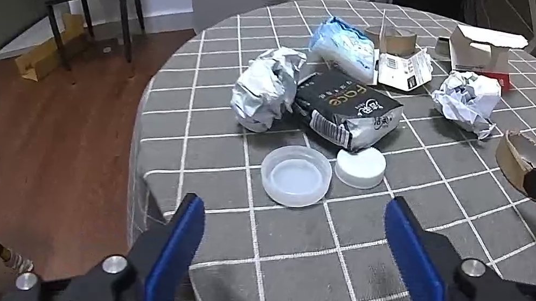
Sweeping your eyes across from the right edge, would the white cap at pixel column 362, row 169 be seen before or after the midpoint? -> before
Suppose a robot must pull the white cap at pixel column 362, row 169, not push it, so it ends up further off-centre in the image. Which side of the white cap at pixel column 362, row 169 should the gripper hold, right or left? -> right
